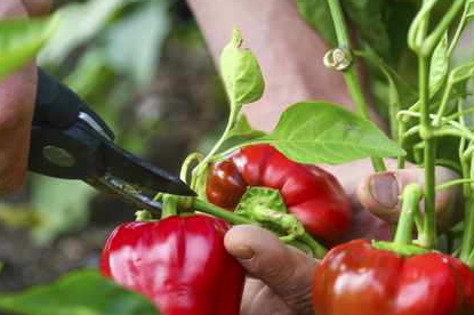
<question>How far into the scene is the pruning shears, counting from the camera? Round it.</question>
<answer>About 62 cm.</answer>
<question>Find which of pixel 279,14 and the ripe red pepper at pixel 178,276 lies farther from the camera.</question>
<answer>That's pixel 279,14.</answer>
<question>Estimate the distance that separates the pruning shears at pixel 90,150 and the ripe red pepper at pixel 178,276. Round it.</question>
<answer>My estimate is 9 cm.</answer>
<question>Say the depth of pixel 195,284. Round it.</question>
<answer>58 cm from the camera.</answer>
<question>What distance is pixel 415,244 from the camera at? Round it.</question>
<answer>It's 54 cm away.</answer>
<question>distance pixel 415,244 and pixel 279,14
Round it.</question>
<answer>I get 33 cm.</answer>
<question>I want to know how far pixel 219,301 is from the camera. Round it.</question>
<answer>60 cm.</answer>
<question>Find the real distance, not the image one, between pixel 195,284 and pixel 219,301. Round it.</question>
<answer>Around 2 cm.</answer>
